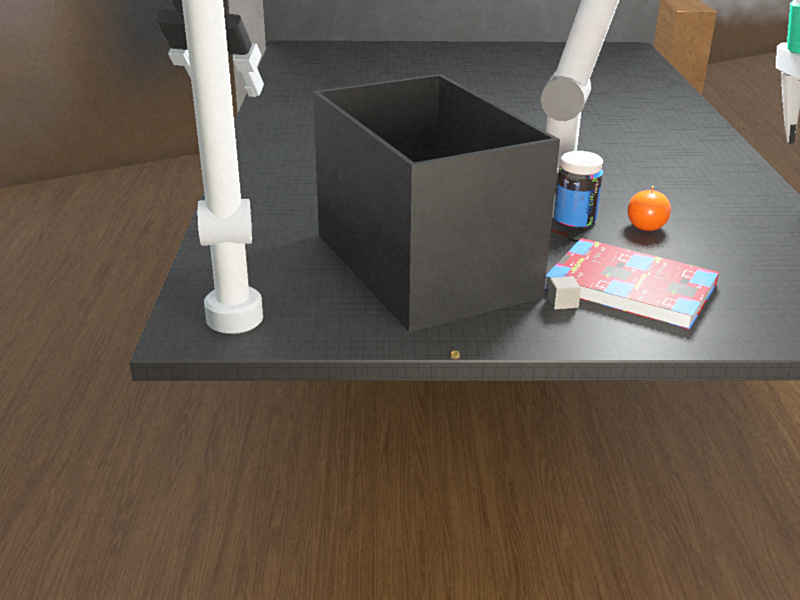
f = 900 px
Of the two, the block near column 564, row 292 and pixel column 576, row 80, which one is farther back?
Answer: pixel column 576, row 80
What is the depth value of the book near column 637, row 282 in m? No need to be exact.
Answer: 1.2 m
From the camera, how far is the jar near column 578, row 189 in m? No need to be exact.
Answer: 1.3 m
